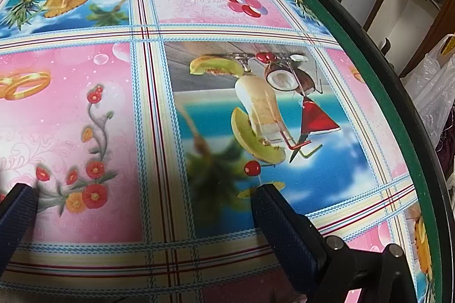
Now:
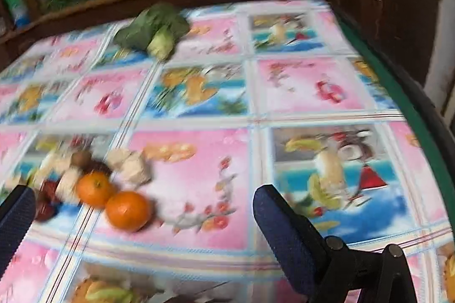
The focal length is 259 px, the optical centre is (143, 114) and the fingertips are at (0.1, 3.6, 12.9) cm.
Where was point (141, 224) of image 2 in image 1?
out of view
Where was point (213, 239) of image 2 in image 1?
[87, 227]
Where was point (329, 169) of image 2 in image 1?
[258, 102]
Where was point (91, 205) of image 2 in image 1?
out of view
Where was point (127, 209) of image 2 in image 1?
out of view
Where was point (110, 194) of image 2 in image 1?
out of view
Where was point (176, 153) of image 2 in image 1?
[24, 84]
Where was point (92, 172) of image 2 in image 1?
out of view
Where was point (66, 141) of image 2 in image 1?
out of view
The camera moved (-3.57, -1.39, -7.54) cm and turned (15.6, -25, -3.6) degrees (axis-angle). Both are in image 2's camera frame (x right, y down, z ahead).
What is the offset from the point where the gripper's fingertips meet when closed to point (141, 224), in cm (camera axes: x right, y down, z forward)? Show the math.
Match in image 1: out of view, so can't triangulate
Depth ≈ 17.4 cm
Right of the camera ≈ -0.1 cm
Down from the camera ≈ 7.9 cm
Offset = (right, down, depth) - fingertips = (-0.1, 7.9, 17.4) - (0.1, 3.6, 12.9) = (-0.2, 4.3, 4.5) cm
Is that point where the fingertips would close? no
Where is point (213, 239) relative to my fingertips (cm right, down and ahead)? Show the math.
Match in image 1: (87, 227)
Lens distortion: too large to triangulate
Depth ≈ 16.3 cm
Right of the camera ≈ 5.0 cm
Down from the camera ≈ 8.9 cm
Offset = (right, down, depth) - fingertips = (5.0, 8.9, 16.3) - (0.1, 3.6, 12.9) = (4.9, 5.3, 3.4) cm
Is that point where the fingertips would close? no
